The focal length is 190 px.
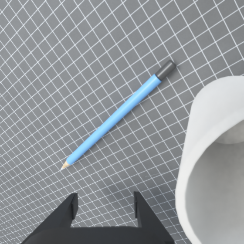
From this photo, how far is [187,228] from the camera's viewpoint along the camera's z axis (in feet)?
0.220

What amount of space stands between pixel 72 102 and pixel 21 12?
3.14 inches

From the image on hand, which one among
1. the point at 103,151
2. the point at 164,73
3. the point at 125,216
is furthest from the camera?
the point at 125,216

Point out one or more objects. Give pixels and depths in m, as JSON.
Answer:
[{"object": "pen", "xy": [122, 110], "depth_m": 0.149}]

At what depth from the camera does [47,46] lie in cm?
15.4

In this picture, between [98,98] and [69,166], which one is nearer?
[98,98]

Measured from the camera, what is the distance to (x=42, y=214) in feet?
0.758

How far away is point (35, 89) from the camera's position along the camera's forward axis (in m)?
0.171

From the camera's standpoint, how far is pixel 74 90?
6.37 inches

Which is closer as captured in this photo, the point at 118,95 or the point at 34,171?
the point at 118,95

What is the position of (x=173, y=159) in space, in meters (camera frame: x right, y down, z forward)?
(0.044, 0.032, 0.161)

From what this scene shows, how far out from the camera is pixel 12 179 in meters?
0.223

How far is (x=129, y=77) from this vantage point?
14.6cm

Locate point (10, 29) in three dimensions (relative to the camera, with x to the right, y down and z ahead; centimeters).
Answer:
(-9.2, -7.6, 15.7)

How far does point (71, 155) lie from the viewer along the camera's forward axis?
179mm

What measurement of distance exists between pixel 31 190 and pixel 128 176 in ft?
0.397

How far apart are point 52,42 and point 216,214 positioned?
0.158 metres

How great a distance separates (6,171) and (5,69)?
0.391ft
